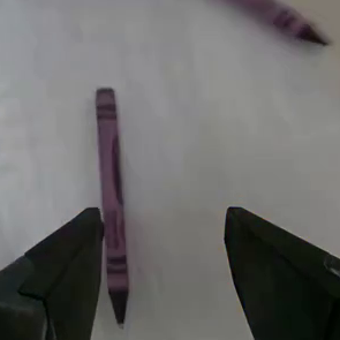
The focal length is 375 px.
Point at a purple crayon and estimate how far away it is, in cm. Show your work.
Location: (107, 181)
Endpoints: (105, 87), (120, 324)
Size in the image = √((120 - 105)² + (324 - 87)²) = 237 px
True size ≈ 9.1 cm
Distance from the camera = focal length × true size / size in the image = 375 × 9.1 / 237 = 14.4 cm
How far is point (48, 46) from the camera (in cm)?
16.2
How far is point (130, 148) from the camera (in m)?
0.150
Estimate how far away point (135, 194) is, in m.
0.144
